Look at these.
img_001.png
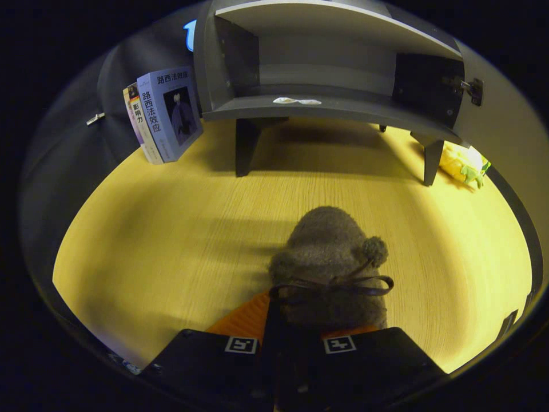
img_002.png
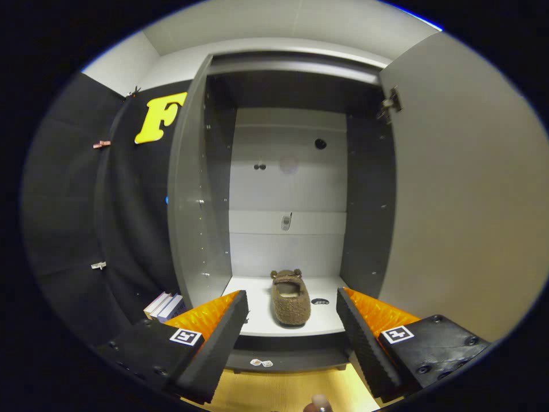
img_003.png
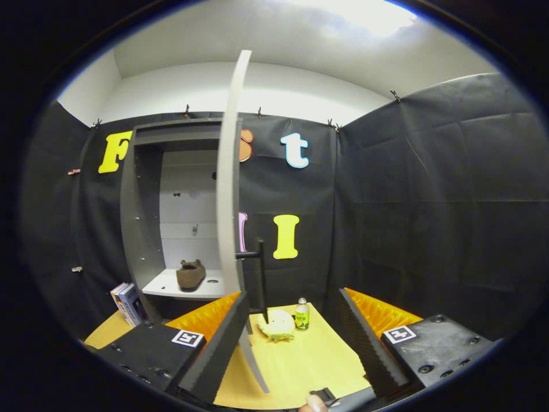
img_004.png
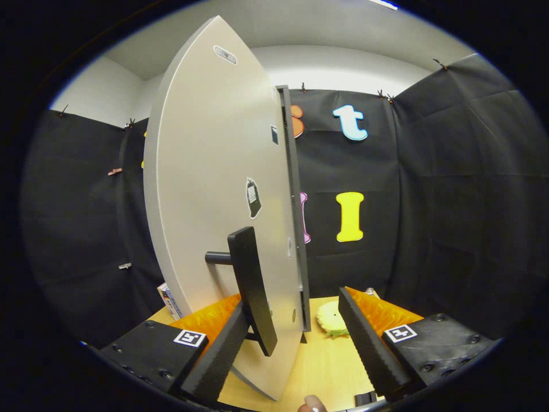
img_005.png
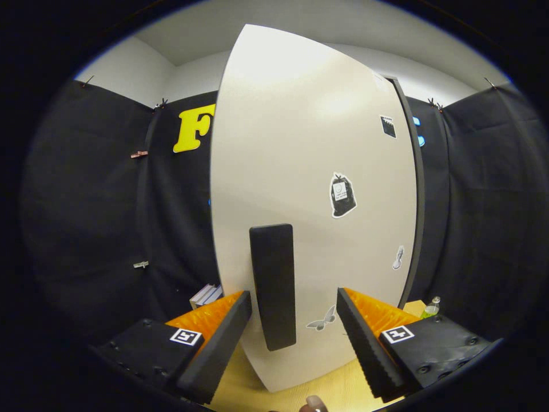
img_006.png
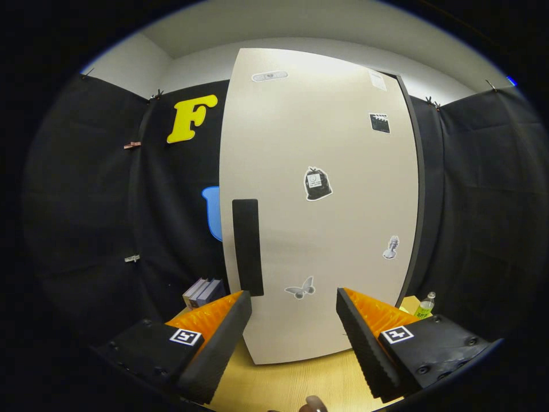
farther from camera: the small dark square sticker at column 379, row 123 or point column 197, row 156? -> Point column 197, row 156.
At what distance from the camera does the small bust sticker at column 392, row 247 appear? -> Roughly 27.6 centimetres.
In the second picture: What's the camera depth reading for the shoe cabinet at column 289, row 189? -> Roughly 51.6 centimetres.
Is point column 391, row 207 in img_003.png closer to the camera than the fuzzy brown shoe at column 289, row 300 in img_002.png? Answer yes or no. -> No.
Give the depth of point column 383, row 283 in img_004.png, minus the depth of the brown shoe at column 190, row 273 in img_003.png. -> 41.9 centimetres.
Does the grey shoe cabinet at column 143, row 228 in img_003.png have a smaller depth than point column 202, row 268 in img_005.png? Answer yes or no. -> Yes.
